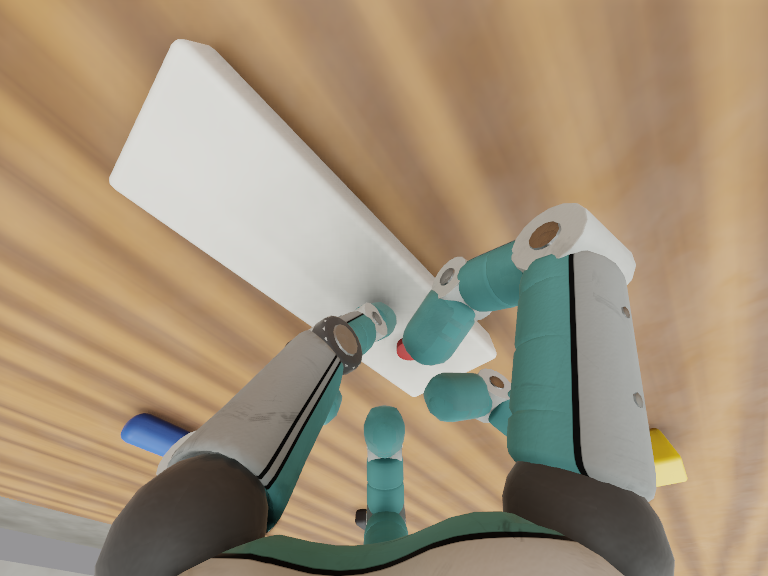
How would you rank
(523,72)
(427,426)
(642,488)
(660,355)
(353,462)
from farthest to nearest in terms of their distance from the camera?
(353,462)
(427,426)
(660,355)
(523,72)
(642,488)

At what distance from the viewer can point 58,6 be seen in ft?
0.319

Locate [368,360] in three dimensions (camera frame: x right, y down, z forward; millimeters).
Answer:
(-10, 45, 170)

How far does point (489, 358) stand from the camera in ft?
0.547

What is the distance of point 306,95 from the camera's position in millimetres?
111

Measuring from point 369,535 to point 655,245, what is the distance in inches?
7.74

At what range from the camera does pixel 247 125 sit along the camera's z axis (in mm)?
98

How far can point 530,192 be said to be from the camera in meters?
0.131

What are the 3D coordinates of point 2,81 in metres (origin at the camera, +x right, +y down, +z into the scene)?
(-0.153, -0.083, 0.110)

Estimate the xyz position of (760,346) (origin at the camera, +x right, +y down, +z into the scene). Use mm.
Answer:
(255, 40, 186)

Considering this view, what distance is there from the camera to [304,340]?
74mm

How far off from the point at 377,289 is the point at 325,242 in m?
0.035

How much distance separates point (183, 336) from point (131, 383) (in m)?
0.088

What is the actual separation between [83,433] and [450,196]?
0.414 meters

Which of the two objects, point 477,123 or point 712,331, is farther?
point 712,331

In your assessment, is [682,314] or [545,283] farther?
[682,314]

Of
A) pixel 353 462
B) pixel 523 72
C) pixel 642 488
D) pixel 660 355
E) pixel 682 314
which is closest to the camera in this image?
pixel 642 488

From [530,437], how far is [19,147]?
0.726 ft

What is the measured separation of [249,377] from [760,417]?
0.431 meters

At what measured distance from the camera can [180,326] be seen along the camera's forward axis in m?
0.188

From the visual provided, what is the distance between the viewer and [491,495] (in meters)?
0.350

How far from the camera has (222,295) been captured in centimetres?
17.1

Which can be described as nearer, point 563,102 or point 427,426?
point 563,102
